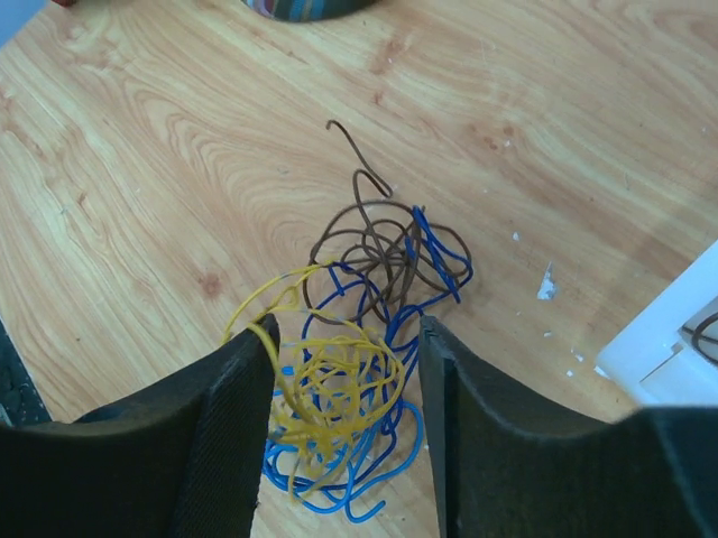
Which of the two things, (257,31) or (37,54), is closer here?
(257,31)

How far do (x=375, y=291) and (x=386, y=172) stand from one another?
67 millimetres

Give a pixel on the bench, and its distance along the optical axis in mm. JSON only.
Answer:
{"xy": [122, 168], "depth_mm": 321}

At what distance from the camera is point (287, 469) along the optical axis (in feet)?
0.700

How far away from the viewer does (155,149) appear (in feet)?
1.043

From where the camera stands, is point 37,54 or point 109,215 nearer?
point 109,215

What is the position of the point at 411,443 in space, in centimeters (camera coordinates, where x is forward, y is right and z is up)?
(20.6, 2.2, -7.5)

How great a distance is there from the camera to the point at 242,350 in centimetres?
11.3

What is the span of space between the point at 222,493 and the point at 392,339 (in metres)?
0.140

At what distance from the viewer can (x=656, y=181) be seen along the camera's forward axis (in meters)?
0.211

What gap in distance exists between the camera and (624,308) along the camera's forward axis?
198 millimetres

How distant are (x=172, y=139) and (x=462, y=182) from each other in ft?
0.637

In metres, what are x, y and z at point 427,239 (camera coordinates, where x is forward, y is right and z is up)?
(0.234, 0.034, 0.014)

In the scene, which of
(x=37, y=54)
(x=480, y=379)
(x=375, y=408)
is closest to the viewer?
(x=480, y=379)

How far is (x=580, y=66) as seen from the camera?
242 mm

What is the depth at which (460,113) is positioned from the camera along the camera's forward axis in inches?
10.04

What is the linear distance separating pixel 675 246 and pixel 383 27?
20.5 cm

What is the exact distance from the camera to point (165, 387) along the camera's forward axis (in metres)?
0.091

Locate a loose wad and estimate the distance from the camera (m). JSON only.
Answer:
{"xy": [346, 370], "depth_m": 0.209}
